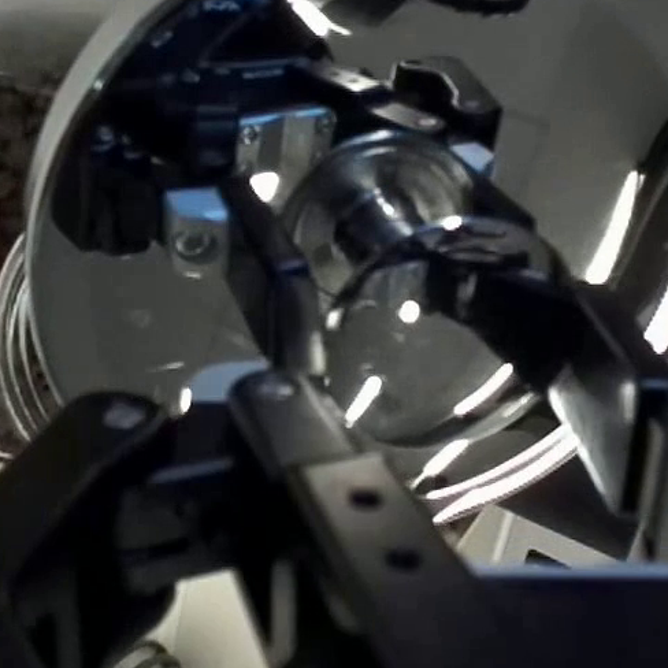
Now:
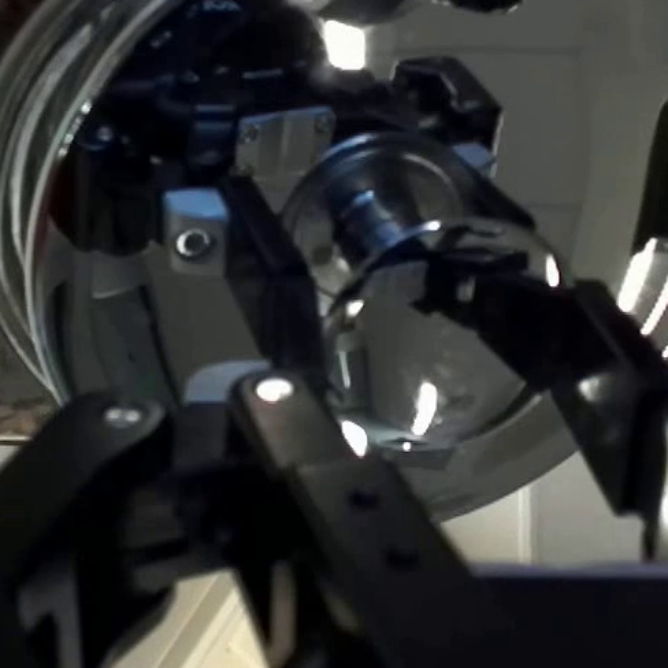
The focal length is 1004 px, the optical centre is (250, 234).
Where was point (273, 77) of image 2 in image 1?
moved
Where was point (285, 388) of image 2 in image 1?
moved
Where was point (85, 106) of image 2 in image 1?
moved
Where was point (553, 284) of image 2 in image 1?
moved
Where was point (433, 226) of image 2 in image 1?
moved
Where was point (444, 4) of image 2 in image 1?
moved
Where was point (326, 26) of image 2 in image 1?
moved
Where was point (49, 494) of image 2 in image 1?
on the gripper
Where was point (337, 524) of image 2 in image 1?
on the gripper
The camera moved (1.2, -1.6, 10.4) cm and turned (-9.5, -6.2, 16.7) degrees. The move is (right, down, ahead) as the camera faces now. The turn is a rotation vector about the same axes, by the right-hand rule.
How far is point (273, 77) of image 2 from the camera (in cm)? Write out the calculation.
In image 1: it moved, so can't triangulate
Estimated depth ~ 17.6 cm
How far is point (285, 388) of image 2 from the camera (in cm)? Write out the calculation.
In image 1: it moved, so can't triangulate
Estimated depth ~ 12.5 cm
